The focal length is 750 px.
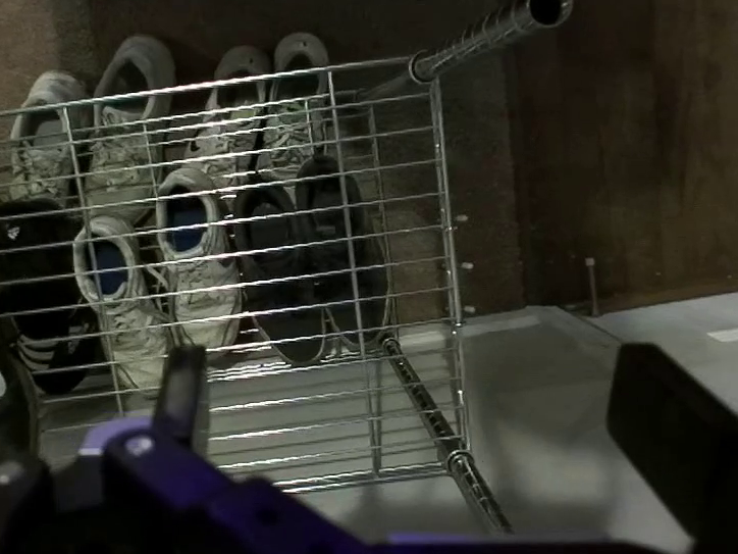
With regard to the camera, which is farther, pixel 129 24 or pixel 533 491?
pixel 129 24

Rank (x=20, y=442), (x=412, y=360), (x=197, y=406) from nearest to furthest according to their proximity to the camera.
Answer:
(x=197, y=406), (x=20, y=442), (x=412, y=360)

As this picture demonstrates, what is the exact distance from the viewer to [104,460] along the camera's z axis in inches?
4.25

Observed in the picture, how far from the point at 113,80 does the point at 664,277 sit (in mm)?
882

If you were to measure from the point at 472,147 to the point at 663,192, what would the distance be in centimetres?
30.1

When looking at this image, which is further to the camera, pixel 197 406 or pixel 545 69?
pixel 545 69

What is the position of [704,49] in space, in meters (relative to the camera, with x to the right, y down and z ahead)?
(0.486, -0.332, 1.186)

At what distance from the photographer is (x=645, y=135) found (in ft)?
3.920

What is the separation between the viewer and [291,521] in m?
0.090

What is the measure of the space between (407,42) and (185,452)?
1.066 meters

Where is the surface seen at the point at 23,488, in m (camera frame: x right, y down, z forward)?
(-0.048, 0.030, 0.099)

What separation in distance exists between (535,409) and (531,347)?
0.687 ft

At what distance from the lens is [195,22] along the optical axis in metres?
1.061

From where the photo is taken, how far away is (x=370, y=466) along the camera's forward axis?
75.4 centimetres

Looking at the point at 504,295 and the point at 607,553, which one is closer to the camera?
the point at 607,553

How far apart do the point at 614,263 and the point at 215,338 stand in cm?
62.8

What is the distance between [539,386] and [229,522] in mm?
889

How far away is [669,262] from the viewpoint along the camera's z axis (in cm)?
122.9

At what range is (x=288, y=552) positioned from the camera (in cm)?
8.4

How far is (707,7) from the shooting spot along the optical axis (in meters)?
1.178

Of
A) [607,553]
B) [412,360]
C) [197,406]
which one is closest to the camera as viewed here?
[607,553]

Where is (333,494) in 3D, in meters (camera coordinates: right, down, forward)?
(-0.034, 0.209, 0.713)

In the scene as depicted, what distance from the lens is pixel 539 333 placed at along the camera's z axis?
113.1cm
